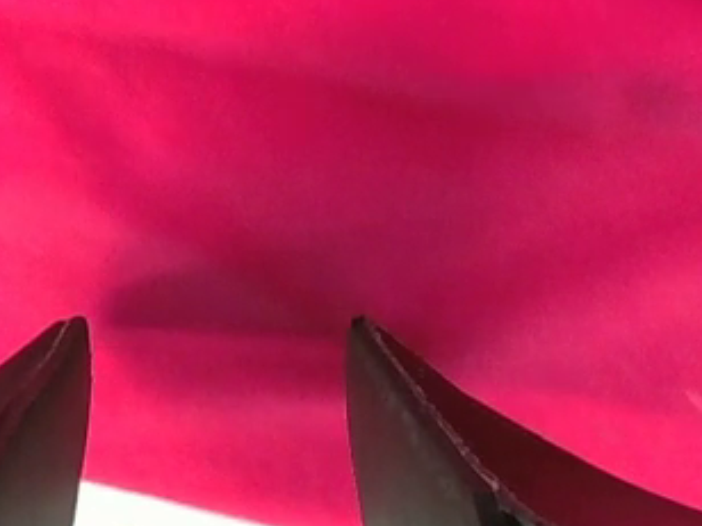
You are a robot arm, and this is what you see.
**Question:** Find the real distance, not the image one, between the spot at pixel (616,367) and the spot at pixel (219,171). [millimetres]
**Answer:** 71 mm

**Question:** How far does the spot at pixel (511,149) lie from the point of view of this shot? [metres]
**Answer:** 0.133 m

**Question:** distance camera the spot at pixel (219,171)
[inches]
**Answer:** 5.4 in

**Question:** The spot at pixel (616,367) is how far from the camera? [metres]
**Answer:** 0.152 m

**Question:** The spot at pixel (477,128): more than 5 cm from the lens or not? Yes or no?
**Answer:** Yes

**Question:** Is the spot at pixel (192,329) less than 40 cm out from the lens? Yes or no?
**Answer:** Yes

